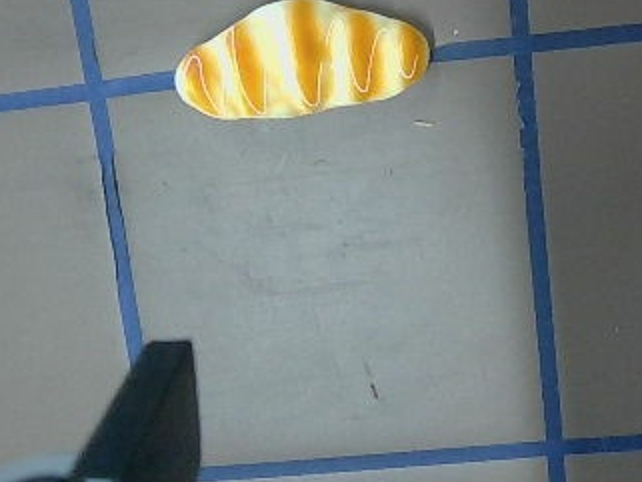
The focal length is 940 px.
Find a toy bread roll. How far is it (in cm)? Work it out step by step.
Location: (303, 57)
Edges: (177, 80), (420, 32)
Size in pixels = sqrt((420 - 177)^2 + (80 - 32)^2) = 248 px
Actual size: about 13.1 cm
Distance from the camera = focal length * actual size / size in pixels = 940 * 13.1 / 248 = 49.7 cm
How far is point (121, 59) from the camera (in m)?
0.525
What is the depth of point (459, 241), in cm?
53.5
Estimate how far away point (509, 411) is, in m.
0.552
